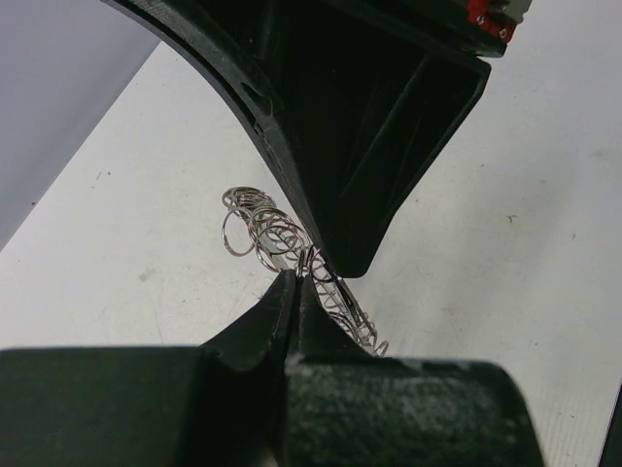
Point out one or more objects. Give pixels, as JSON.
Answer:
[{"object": "keyring", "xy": [264, 229]}]

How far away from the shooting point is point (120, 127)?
0.57 metres

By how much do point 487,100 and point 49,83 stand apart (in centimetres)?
59.9

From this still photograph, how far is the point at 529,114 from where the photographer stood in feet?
1.24

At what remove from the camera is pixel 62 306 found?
1.502 ft

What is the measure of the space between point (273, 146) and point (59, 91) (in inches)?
24.77

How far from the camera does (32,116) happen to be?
0.55m

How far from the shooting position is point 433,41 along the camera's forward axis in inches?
3.50

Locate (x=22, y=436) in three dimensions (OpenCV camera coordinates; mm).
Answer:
(-22, 15, 29)

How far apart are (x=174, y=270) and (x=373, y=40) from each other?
388 mm

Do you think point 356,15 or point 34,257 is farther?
point 34,257

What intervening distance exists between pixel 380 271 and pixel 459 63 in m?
0.28

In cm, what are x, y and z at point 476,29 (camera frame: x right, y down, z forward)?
(3.9, -4.9, 8.9)

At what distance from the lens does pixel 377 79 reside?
0.314ft

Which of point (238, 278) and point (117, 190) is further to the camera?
point (117, 190)

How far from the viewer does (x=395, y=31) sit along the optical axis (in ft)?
0.28

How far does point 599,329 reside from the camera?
28.8cm

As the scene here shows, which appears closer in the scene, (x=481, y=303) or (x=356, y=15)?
(x=356, y=15)
